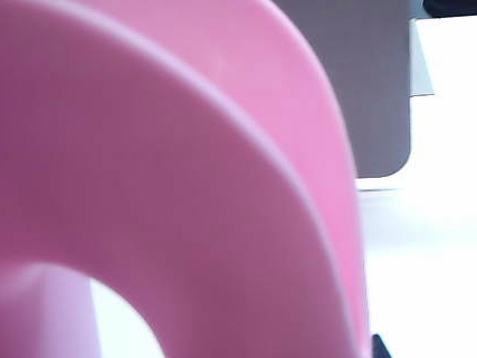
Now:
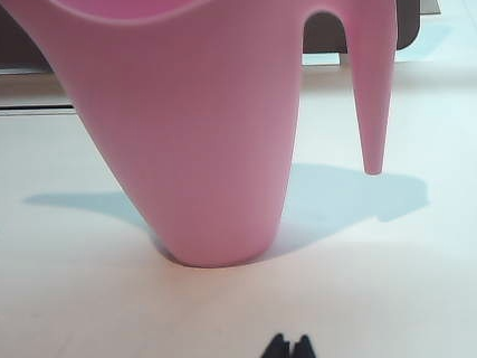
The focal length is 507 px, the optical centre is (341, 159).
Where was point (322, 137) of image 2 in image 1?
out of view
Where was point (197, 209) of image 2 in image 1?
out of view
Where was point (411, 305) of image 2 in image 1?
out of view
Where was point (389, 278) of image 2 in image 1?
out of view
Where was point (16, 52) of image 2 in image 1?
out of view
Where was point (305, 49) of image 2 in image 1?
hidden
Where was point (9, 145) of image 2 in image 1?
out of view
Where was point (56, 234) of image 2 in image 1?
out of view
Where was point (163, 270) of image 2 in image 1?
out of view
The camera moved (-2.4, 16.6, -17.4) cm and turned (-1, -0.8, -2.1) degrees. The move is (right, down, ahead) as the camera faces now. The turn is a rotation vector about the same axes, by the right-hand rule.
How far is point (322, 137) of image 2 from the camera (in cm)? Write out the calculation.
Same point in image 1: out of view, so can't triangulate
Depth: about 54.0 cm
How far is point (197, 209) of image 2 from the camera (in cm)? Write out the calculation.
Same point in image 1: out of view, so can't triangulate
Depth: about 33.0 cm
